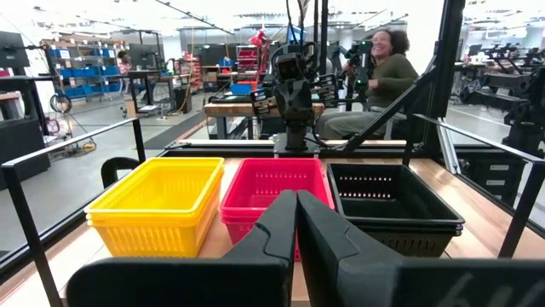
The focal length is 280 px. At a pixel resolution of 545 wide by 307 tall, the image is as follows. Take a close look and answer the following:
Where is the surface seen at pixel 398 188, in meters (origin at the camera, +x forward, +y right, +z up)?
(0.426, 0.191, -0.051)

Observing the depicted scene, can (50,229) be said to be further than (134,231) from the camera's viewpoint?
Yes

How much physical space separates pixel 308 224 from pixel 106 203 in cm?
29.8

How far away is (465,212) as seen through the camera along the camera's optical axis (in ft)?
1.60

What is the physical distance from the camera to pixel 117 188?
0.33 meters

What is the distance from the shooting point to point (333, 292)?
0.06m

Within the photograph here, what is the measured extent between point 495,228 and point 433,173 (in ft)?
0.77

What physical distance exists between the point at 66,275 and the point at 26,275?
0.172 ft

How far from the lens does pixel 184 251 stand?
291 millimetres

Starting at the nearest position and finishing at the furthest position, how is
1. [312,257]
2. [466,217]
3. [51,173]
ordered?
[312,257] → [466,217] → [51,173]

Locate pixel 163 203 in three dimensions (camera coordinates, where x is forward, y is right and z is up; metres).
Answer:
(0.400, -0.162, -0.069)

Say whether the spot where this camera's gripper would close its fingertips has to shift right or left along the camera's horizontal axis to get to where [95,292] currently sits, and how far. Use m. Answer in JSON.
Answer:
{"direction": "left", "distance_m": 0.033}

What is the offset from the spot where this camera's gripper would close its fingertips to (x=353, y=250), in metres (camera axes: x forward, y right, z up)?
(-0.049, 0.008, -0.002)

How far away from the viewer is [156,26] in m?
4.34

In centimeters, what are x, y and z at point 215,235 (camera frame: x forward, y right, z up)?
(35.5, -7.5, -10.3)

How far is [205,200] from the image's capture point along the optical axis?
0.31m

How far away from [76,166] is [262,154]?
10.576ft

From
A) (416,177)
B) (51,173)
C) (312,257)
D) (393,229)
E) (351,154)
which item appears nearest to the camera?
(312,257)

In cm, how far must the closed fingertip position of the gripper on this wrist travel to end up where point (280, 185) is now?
30.7

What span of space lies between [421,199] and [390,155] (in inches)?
16.55

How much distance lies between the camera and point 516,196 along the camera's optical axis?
74.7 cm

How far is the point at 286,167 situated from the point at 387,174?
15.6 cm

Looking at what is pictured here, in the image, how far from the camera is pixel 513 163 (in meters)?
0.72

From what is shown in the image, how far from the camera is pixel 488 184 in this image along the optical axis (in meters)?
0.75

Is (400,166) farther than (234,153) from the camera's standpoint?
No

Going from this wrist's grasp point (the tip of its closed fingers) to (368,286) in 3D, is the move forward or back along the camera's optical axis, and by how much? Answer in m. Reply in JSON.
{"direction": "back", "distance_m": 0.063}

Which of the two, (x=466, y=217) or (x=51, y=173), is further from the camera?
(x=51, y=173)
